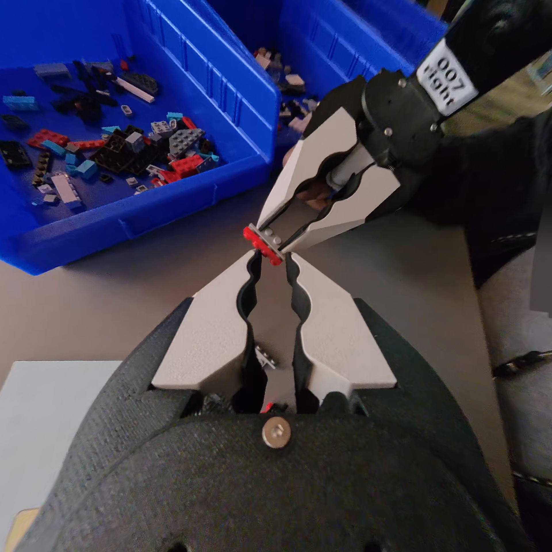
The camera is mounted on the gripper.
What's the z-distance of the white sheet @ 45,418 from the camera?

5.7 inches

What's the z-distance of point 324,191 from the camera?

8.4 inches

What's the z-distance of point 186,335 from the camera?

3.1 inches

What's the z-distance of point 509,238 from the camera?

11.6 inches

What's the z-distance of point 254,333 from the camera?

7.9 inches

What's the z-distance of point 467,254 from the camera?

12.3 inches

